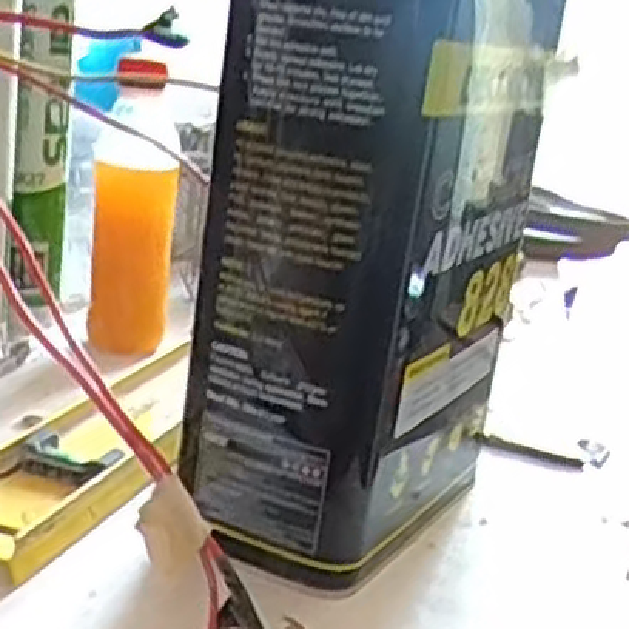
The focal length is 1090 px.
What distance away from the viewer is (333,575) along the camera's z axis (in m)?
0.417

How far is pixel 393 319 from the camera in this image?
1.327 feet

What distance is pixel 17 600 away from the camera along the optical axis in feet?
1.269

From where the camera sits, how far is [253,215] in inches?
15.83

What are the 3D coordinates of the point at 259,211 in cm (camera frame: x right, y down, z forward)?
(-2.0, -3.7, 40.1)

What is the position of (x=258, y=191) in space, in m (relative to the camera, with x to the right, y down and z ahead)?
(-0.021, -0.045, 0.399)

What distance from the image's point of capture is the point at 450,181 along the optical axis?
39.9 cm

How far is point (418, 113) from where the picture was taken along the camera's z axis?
14.80 inches

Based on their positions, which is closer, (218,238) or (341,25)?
(341,25)

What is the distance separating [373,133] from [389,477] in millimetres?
134

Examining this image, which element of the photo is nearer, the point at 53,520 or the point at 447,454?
the point at 53,520

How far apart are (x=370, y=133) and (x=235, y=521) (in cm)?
16.0

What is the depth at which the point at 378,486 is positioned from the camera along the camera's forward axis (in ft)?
1.378

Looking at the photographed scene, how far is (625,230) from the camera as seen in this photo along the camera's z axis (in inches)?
46.83

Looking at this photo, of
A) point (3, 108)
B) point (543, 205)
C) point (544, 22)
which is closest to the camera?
point (544, 22)

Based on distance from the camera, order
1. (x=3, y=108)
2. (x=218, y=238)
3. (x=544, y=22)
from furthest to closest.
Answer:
(x=3, y=108)
(x=544, y=22)
(x=218, y=238)

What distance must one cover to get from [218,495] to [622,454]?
6.325ft

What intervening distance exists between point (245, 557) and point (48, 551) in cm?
7.8

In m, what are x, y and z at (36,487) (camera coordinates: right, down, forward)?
(-0.116, 0.072, 0.446)

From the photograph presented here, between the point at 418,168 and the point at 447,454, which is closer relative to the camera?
the point at 418,168

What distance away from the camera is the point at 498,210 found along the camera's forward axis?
1.510 ft

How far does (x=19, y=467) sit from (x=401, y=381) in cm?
17.0

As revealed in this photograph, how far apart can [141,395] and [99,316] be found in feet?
0.403
